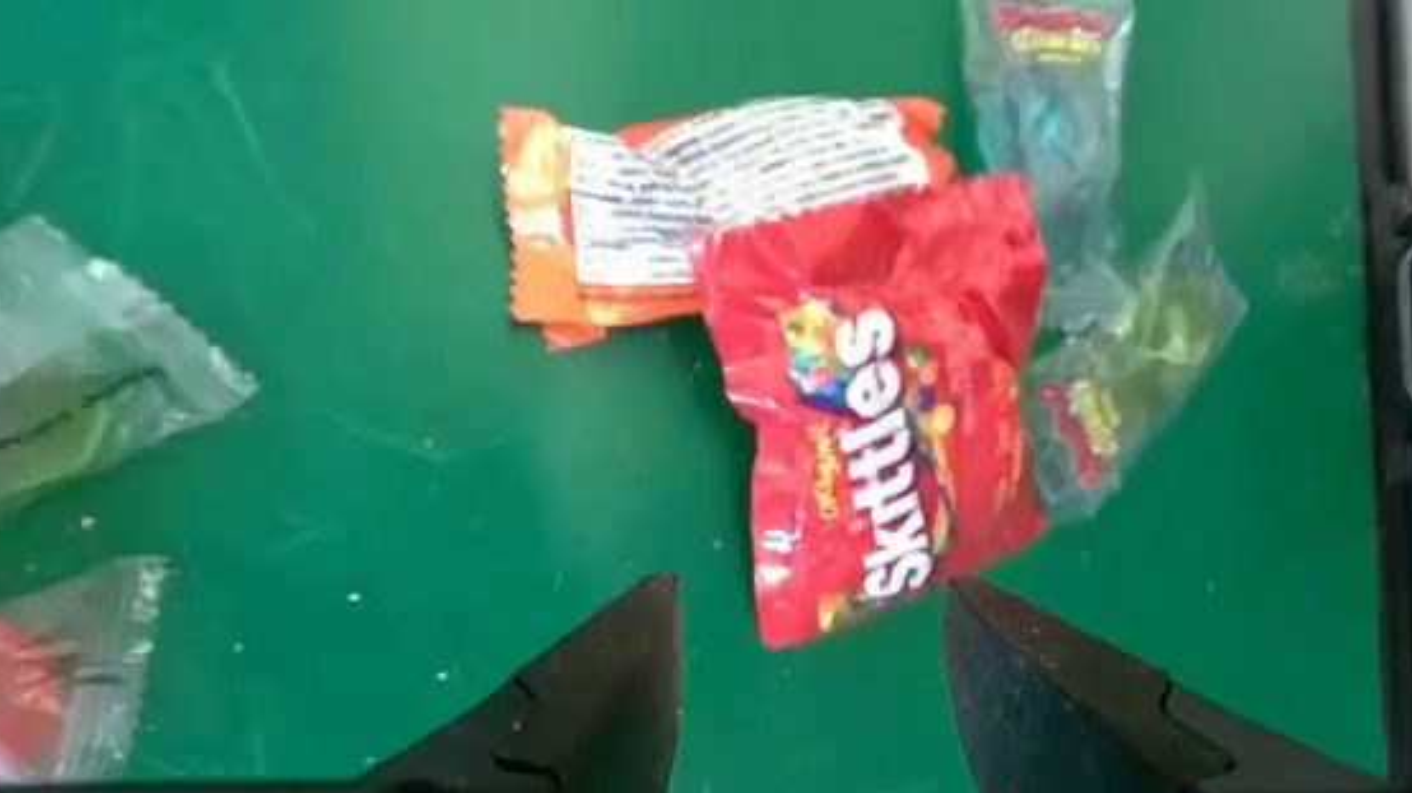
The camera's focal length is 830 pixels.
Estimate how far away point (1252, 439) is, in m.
0.200
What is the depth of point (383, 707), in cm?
13.7
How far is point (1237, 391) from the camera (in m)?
0.199
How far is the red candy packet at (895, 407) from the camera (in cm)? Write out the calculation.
True size ~ 7.3 cm
Edges: (860, 201), (927, 588)
Apparent size = sqrt((927 - 860)**2 + (588 - 201)**2) = 393 px
Distance = focal length * true size / apparent size = 830 * 7.3 / 393 = 15.4 cm
